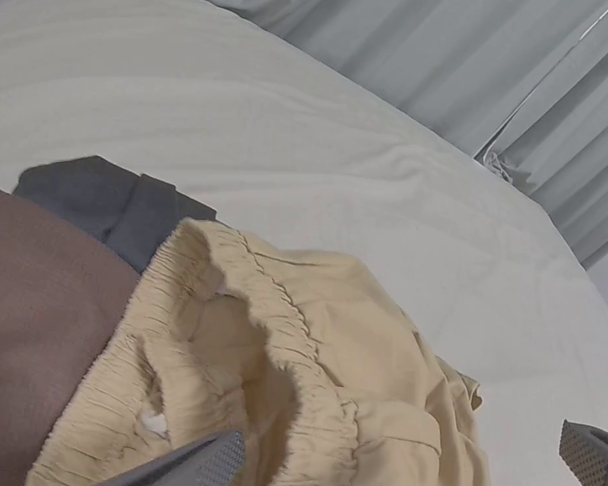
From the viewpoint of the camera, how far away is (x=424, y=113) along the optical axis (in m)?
1.14

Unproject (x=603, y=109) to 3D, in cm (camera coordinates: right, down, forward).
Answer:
(120.6, -59.8, 101.3)

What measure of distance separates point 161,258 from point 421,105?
115.6cm

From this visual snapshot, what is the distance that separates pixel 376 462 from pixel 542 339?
538mm

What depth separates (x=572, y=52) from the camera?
892mm

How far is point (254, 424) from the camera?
0.526 feet

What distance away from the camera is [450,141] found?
3.994 feet

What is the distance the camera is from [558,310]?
61.1 cm

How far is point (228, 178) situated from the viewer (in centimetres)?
37.2

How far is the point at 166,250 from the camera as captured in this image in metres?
0.20

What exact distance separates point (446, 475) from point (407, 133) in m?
0.90

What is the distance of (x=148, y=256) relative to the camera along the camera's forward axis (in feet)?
0.67

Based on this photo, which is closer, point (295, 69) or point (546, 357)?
point (546, 357)

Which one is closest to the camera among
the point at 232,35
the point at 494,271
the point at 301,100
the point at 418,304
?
the point at 418,304

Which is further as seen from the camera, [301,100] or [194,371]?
[301,100]

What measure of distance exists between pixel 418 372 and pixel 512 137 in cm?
138.4

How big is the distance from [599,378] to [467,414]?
0.55 m

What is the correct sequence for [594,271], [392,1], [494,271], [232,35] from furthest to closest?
[594,271], [392,1], [232,35], [494,271]

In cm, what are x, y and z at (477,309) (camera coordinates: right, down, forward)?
(24.7, 9.6, 44.3)

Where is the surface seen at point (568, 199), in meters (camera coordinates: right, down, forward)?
(1.361, -0.256, 1.423)

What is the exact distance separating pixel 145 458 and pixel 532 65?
140.2 centimetres

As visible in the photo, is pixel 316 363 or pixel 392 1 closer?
pixel 316 363

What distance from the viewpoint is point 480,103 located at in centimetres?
109.1
